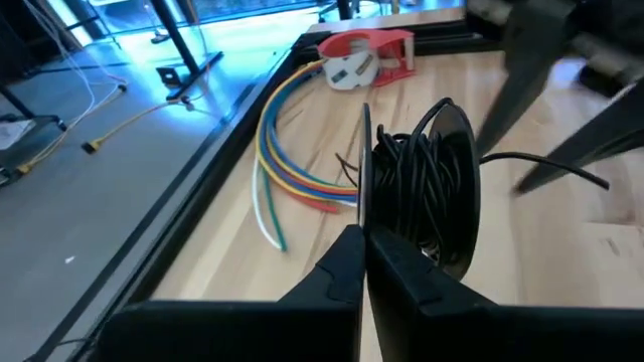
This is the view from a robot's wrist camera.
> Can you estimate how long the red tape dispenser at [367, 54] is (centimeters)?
12.3 centimeters.
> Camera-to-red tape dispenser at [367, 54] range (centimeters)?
44.5 centimeters.
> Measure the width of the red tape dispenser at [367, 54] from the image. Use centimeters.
8.1 centimeters.
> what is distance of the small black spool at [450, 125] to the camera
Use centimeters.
11.6 centimeters.
